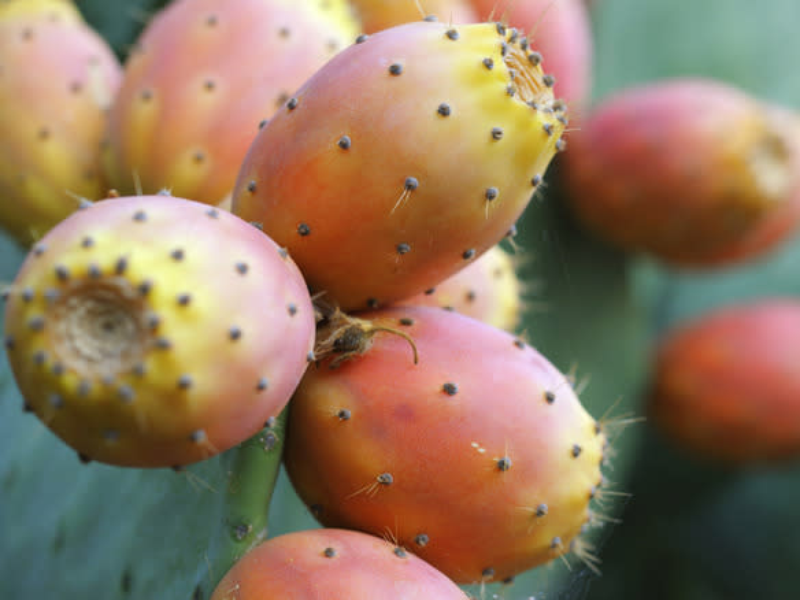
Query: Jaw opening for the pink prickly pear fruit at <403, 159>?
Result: Around 5.1 centimetres
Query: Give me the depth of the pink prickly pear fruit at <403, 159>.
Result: Around 32.8 centimetres
